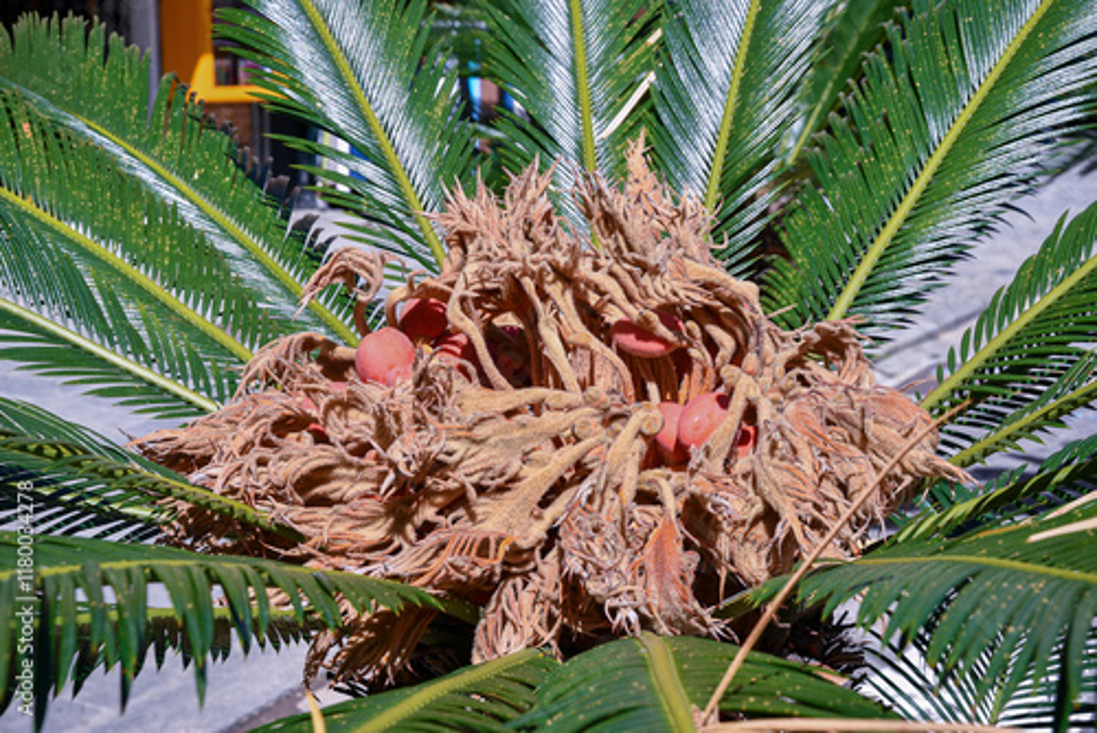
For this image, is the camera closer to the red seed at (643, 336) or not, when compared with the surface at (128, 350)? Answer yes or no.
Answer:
Yes
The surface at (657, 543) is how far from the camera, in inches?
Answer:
~24.6in
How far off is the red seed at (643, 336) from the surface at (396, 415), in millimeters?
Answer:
~119mm
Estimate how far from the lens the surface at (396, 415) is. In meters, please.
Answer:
~0.649m
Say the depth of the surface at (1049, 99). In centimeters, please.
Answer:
~89.0cm
